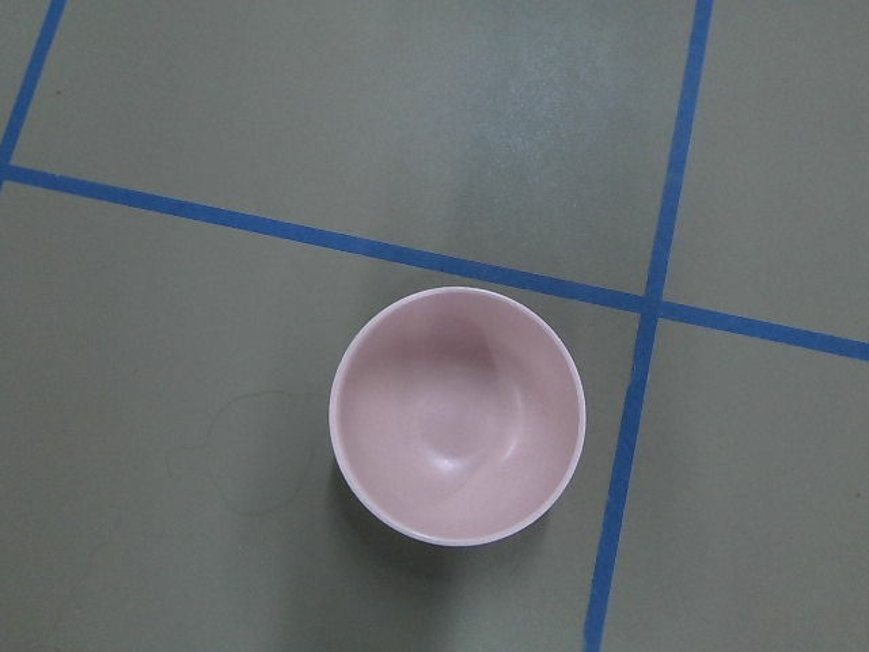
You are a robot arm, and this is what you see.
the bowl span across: 121 mm
